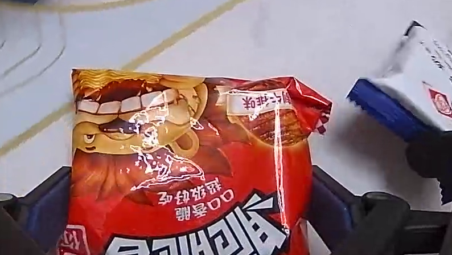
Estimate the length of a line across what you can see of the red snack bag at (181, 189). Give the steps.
Real size ≈ 7.7 cm
Endpoints: (71, 185), (310, 195)
Size in the image = sqrt((310 - 71)^2 + (195 - 185)^2) = 239 px
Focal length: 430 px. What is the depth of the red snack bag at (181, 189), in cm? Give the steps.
Distance = focal length * real size / size in the image = 430 * 7.7 / 239 = 13.9 cm
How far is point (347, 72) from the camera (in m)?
0.191
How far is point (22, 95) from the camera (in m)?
0.169
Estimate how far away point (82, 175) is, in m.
0.132
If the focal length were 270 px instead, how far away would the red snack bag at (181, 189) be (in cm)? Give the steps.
Distance = focal length * real size / size in the image = 270 * 7.7 / 239 = 8.7 cm
